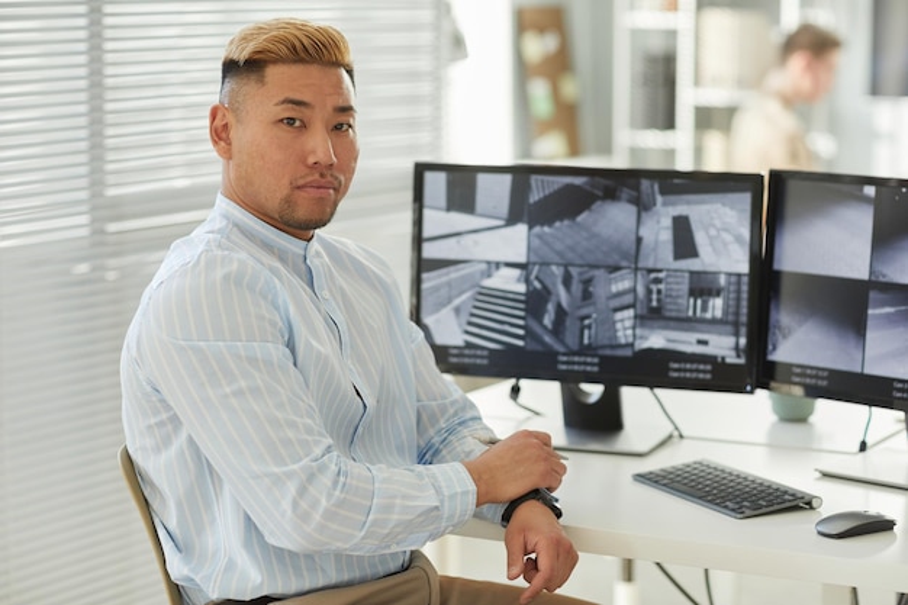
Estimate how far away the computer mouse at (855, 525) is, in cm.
191.9
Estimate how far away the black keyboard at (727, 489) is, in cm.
208.2
